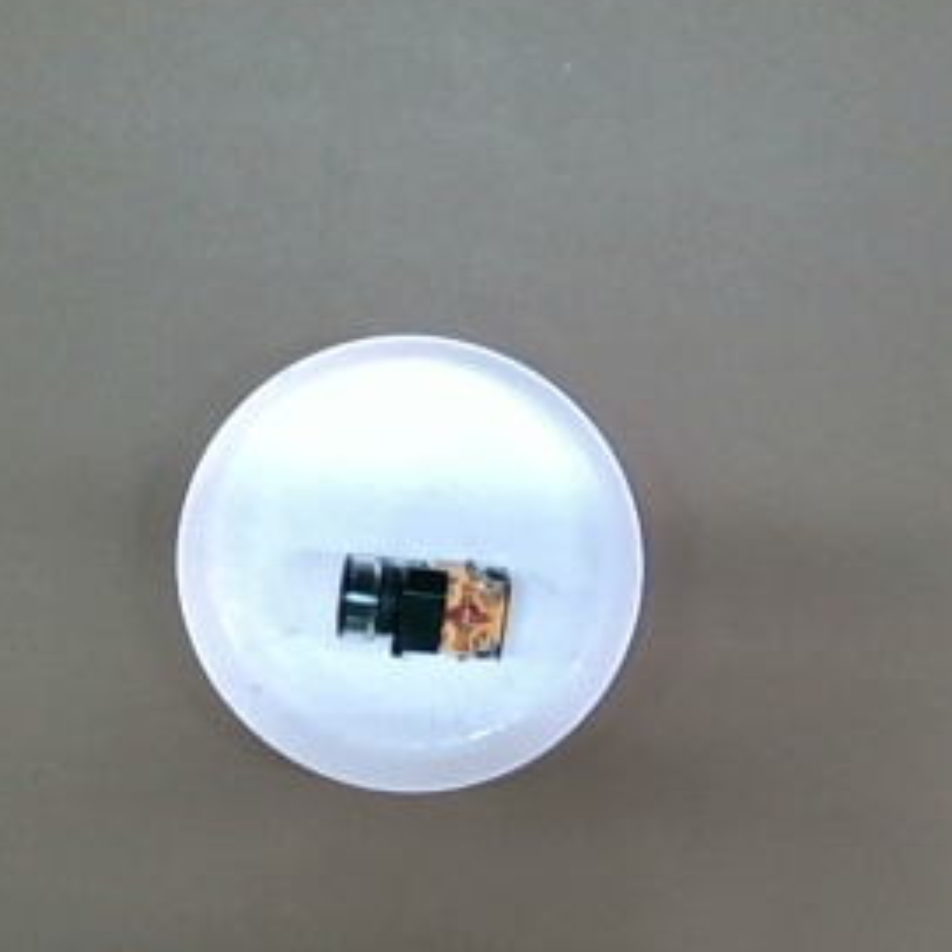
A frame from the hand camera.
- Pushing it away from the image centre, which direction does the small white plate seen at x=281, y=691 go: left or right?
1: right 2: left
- 2: left
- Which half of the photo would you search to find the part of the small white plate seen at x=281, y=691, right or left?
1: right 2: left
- 2: left
